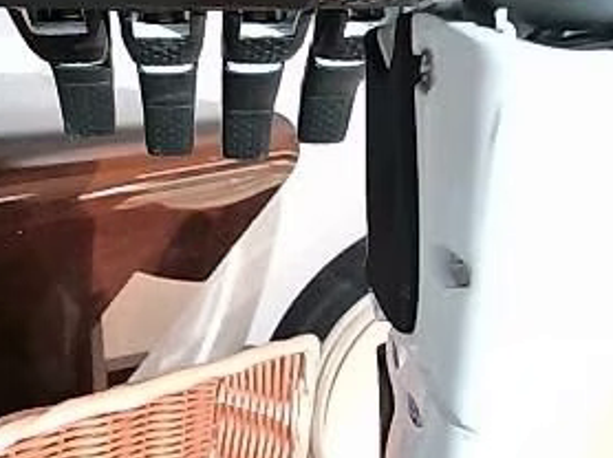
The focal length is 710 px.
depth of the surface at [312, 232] approximately 1159 mm
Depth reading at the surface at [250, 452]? approximately 493 mm
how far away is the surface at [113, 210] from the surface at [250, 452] approximately 202 mm
